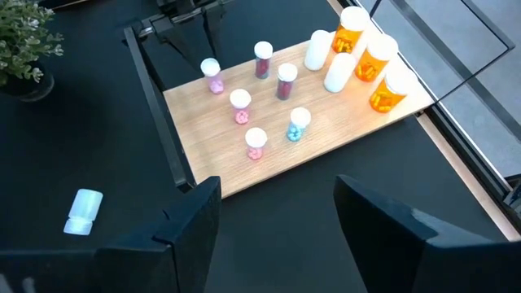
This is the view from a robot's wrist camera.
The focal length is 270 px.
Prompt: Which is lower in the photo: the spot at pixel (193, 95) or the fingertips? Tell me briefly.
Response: The fingertips are lower in the photo.

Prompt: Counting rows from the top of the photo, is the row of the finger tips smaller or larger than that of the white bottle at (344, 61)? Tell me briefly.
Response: The row number is larger for the finger tips.

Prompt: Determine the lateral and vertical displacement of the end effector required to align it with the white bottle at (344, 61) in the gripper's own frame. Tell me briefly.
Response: You'd move 4.5 in right and 1.4 in up.

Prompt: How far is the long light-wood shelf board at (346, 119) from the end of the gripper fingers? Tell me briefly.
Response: Around 13.3 in to the long light-wood shelf board at (346, 119).

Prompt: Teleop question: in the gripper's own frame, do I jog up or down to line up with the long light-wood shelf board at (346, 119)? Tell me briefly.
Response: Move the gripper down.

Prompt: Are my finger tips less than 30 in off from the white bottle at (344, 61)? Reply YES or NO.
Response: YES

